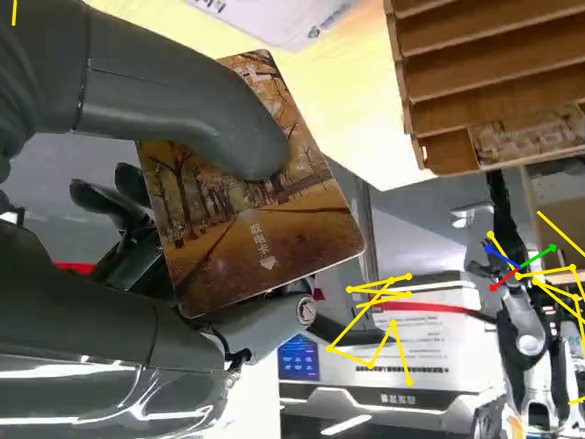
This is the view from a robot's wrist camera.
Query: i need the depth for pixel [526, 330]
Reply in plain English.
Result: From the viewpoint of this photo, pixel [526, 330] is 168.1 cm away.
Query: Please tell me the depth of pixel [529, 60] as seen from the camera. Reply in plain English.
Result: From where the picture was taken, pixel [529, 60] is about 20.8 cm away.
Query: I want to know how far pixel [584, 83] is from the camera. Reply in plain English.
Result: The distance between the camera and pixel [584, 83] comes out to 21.9 cm.
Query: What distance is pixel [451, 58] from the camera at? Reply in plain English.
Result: The distance between the camera and pixel [451, 58] comes out to 22.7 cm.
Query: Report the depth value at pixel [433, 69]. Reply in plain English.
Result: The distance from the camera to pixel [433, 69] is 23.0 cm.
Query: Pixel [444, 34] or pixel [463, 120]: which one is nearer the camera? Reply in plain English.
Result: From the camera's viewpoint, the closer of pixel [444, 34] and pixel [463, 120] is pixel [444, 34].
